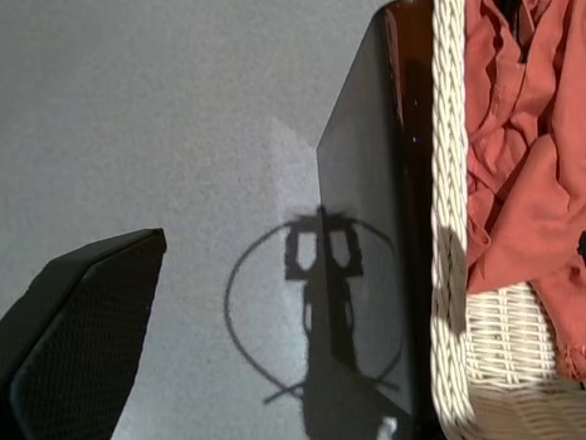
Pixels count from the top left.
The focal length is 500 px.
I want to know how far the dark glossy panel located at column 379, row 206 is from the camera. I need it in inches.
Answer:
About 14 in.
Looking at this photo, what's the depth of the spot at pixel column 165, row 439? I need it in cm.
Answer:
About 65 cm.
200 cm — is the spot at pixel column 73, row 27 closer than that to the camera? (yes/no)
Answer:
Yes.
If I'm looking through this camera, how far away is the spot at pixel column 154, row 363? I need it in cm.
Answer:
About 66 cm.
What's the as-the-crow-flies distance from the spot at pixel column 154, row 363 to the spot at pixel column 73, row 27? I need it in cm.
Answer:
About 50 cm.
